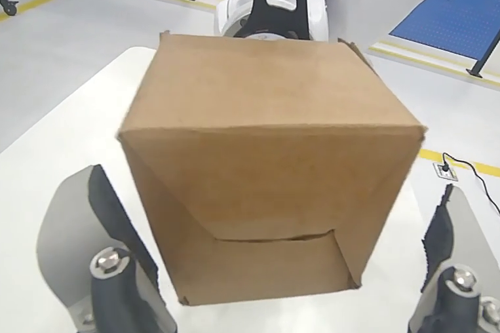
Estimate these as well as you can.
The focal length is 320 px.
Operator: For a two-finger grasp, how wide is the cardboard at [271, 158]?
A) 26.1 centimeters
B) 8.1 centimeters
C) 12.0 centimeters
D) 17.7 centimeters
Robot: B
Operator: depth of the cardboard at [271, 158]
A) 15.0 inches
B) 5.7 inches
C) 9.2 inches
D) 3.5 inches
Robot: D
